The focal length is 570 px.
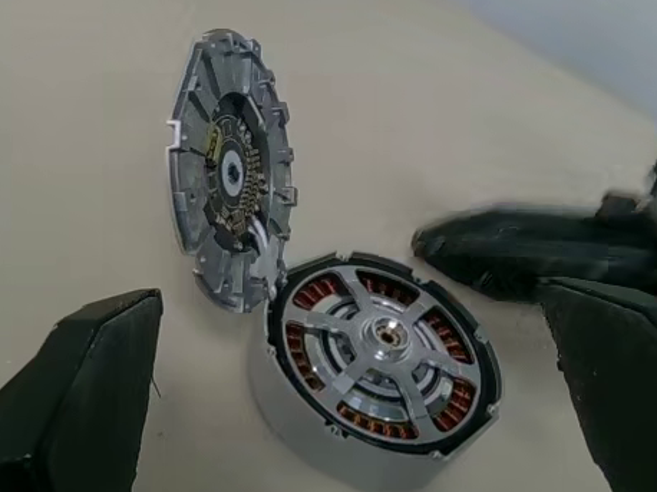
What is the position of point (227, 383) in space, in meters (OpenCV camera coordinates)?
(-0.034, 0.046, 0.187)

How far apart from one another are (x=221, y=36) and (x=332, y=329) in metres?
0.098

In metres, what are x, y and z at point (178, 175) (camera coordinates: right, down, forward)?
(-0.038, -0.018, 0.140)

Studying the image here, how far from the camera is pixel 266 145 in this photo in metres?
0.188

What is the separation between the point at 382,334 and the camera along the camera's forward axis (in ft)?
0.638

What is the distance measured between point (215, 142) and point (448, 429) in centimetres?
11.2

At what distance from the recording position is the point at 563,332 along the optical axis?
0.331ft

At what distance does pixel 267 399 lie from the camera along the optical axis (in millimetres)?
178

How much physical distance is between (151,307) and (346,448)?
0.313 ft

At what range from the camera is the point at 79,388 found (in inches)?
2.60

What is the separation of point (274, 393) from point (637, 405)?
115mm

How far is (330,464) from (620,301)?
11.5 centimetres

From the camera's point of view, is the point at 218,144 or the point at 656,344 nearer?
the point at 656,344

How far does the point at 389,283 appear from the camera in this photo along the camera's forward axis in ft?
0.708

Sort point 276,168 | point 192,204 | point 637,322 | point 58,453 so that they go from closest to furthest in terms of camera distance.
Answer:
point 58,453 < point 637,322 < point 192,204 < point 276,168

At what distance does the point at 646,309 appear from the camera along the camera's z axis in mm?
82

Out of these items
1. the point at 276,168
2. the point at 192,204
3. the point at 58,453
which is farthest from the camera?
the point at 276,168

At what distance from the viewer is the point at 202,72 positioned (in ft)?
0.494

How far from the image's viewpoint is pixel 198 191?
0.496 ft

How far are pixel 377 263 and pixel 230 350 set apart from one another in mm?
65

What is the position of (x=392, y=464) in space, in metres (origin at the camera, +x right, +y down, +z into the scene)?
(0.019, 0.065, 0.171)

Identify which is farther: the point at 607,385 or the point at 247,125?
the point at 247,125
